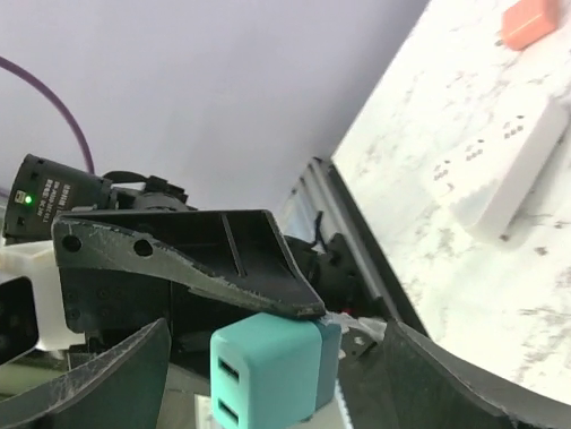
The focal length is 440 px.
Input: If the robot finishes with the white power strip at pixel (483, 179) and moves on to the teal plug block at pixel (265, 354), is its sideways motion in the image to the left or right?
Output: Left.
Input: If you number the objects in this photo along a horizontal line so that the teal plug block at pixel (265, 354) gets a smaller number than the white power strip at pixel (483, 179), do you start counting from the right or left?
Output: Left.
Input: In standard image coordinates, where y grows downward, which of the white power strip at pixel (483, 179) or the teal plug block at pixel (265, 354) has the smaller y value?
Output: The white power strip.
